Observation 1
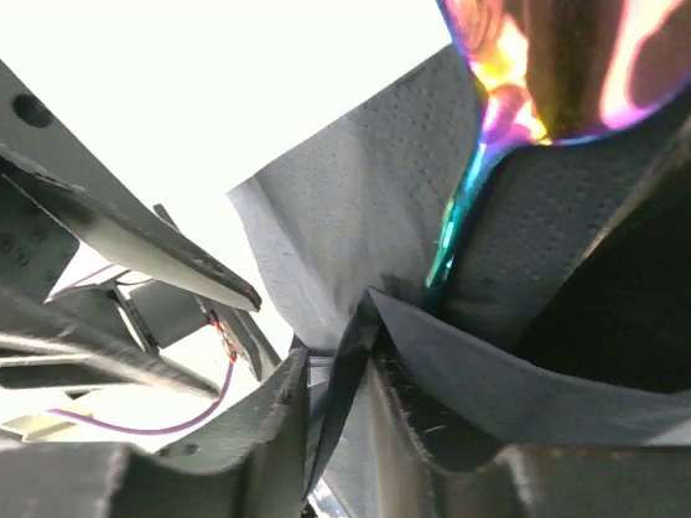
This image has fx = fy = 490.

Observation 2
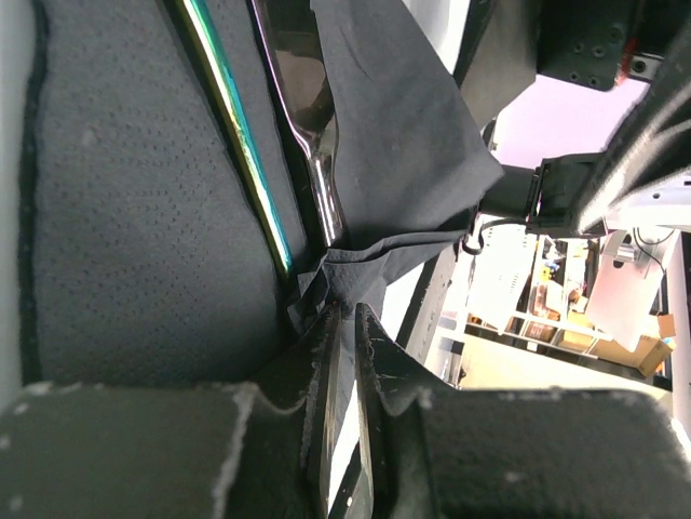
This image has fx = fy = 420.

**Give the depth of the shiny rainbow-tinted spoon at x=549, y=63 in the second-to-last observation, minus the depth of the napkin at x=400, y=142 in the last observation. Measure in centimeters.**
-10.9

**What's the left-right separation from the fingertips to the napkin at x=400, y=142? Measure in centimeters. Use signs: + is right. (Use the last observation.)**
+2.2

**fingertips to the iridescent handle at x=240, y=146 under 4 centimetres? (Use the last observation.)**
Nope.

